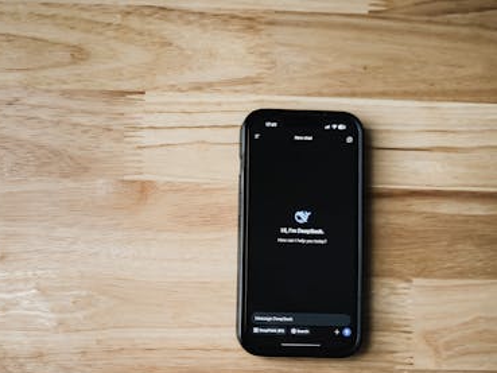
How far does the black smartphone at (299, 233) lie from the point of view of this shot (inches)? approximately 26 inches
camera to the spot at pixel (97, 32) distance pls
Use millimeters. approximately 670 millimeters
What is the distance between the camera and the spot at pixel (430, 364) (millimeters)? approximately 667 millimeters
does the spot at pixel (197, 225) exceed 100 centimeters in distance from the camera no
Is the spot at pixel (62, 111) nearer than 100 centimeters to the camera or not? yes
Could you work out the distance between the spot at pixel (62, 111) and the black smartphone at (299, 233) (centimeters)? approximately 17 centimeters
